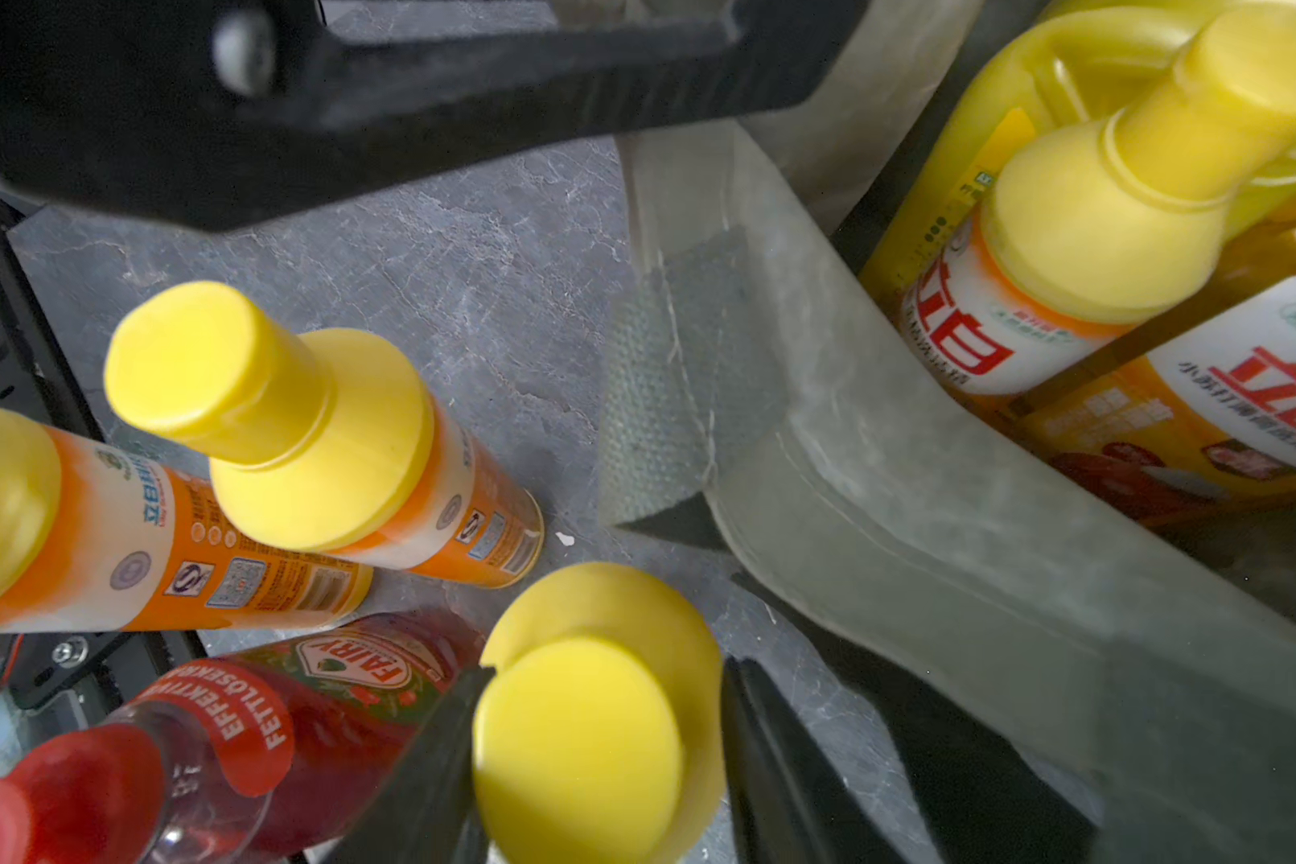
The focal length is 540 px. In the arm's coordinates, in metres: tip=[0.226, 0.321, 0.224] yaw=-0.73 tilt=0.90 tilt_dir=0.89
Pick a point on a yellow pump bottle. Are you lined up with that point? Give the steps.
Yellow pump bottle: pixel (1088, 242)
Spot straight below the gripper: (611, 686)
Error right in the image ≈ 0.115 m
Error up in the image ≈ 0.090 m
Image right, in the arm's axes = (cos(yaw), sin(yaw)) = (cos(-0.73), sin(-0.73)) = (0.745, -0.667)
Image up, in the arm's axes = (-sin(yaw), cos(yaw)) = (0.667, 0.745)
Move = error right · image right + error up · image up = 0.115 · (0.745, -0.667) + 0.090 · (0.667, 0.745) = (0.146, -0.010) m
Target = tip + move = (0.226, 0.321) + (0.146, -0.010) = (0.372, 0.311) m
Distance to move = √(0.146² + (-0.010)²) = 0.146 m
Lined up (within 0.02 m)? 0.146 ≥ 0.02, so no
